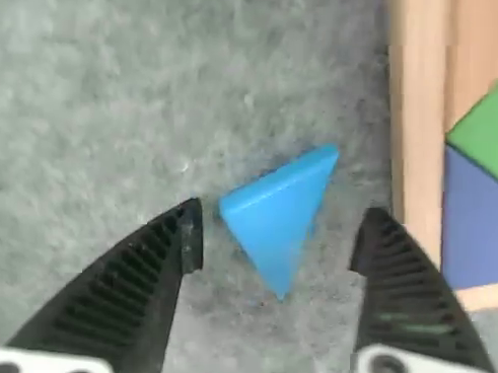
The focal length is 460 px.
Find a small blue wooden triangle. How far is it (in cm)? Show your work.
Position in the image: (276, 226)
Edge pixels: (229, 192), (312, 223)
Size in pixels = √((312 - 229)² + (223 - 192)²) = 89 px
Actual size ≈ 2.4 cm
Distance = focal length · actual size / size in pixels = 460 · 2.4 / 89 = 12.4 cm
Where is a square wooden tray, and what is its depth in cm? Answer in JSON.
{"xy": [416, 52], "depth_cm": 10.4}
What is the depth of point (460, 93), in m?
0.109
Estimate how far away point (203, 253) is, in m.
0.133
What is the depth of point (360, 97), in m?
0.115
